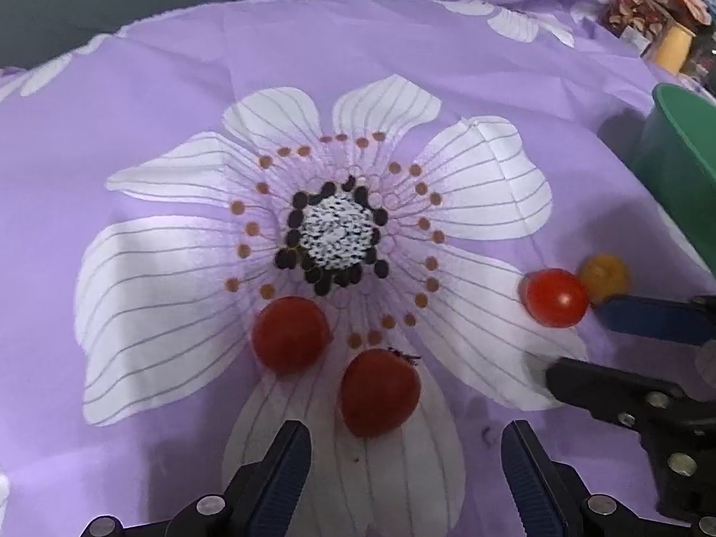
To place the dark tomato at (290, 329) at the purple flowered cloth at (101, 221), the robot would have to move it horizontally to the left in the image.
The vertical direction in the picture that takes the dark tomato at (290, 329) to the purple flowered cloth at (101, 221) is up.
